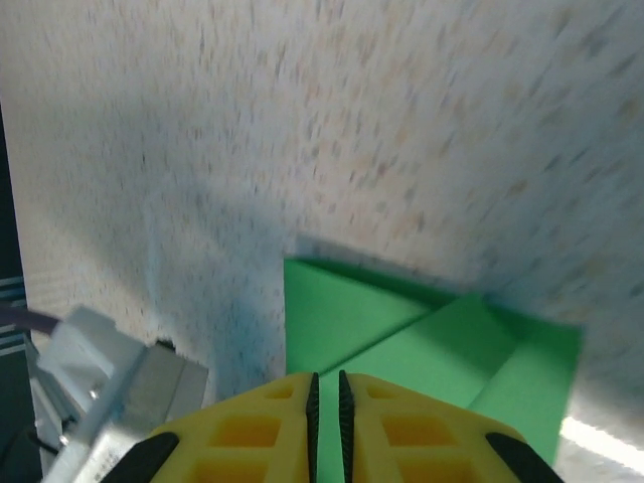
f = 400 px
I'm trying to tell which is farther from the camera, the point at column 116, row 158 or the point at column 133, row 60.
=> The point at column 116, row 158 is farther.
I'm wondering how far the point at column 112, row 108 is from the point at column 272, row 466.
=> About 0.267 metres, straight-line.
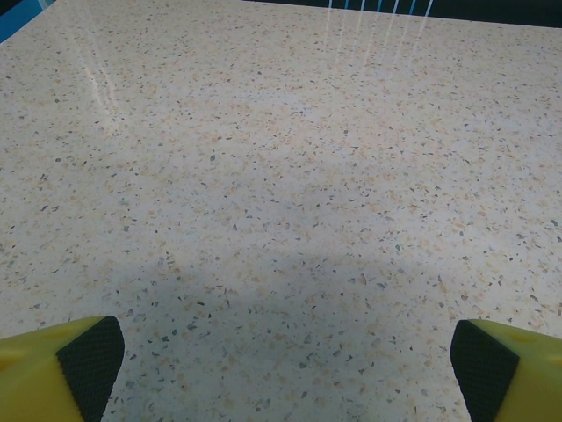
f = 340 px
I'm trying to tell which is farther from the camera, the point at column 407, row 396 or the point at column 349, row 86.
=> The point at column 349, row 86 is farther.
I'm wondering how far the point at column 41, row 306 is from the point at column 87, row 222.
=> About 0.050 metres, straight-line.
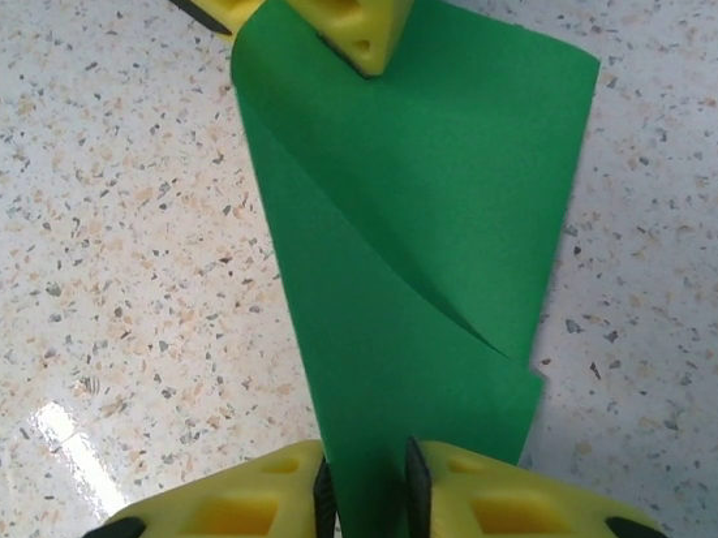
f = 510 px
I'm wondering how far the point at column 382, row 134 is from the point at column 153, row 360.
=> About 0.086 metres, straight-line.
